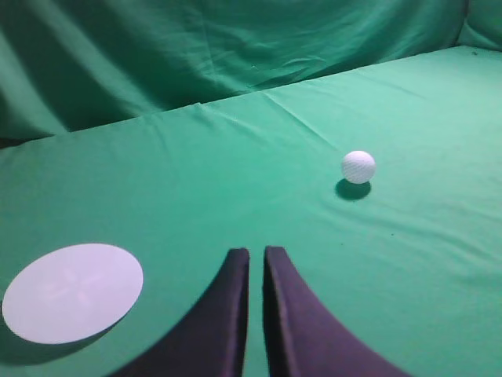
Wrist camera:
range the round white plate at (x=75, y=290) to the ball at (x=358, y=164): 0.320 m
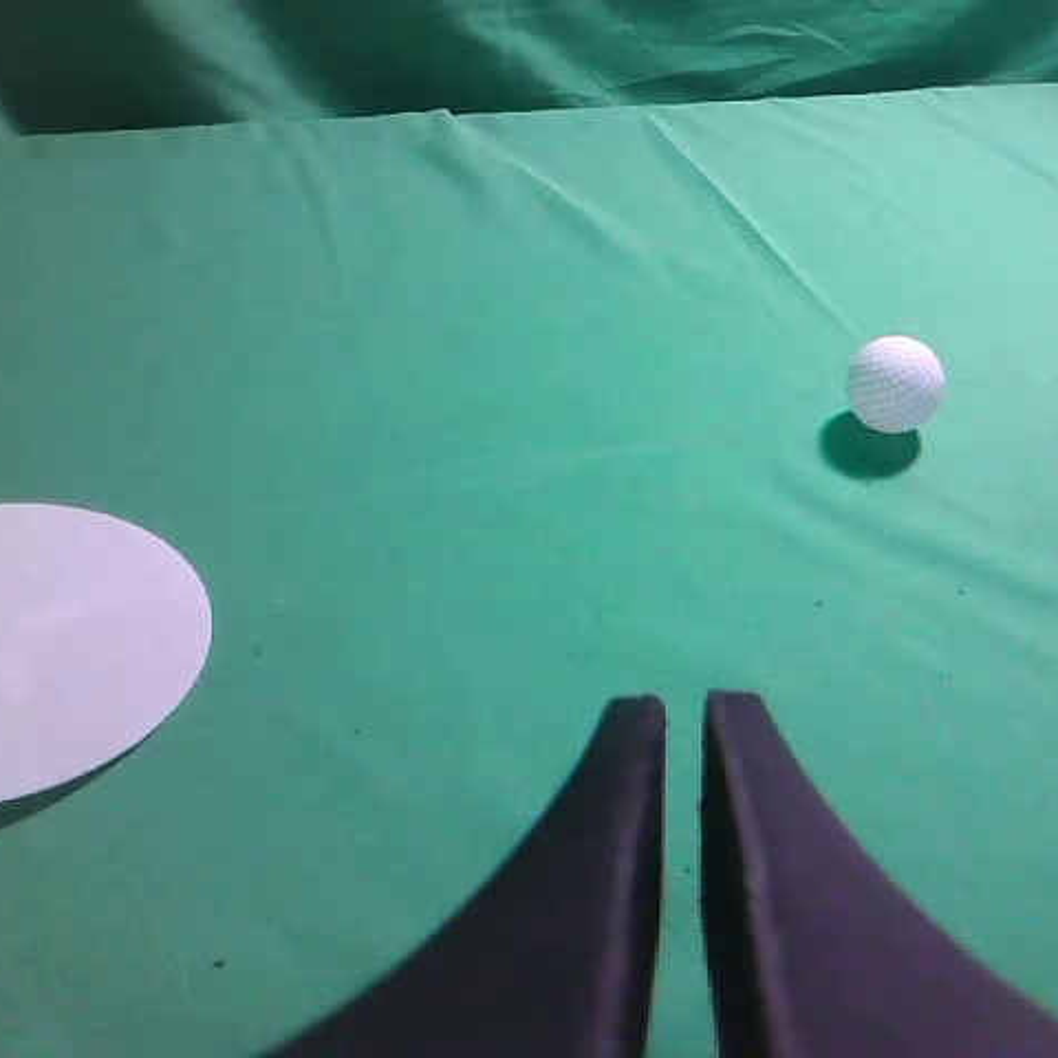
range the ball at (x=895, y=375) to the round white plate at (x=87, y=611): 0.295 m
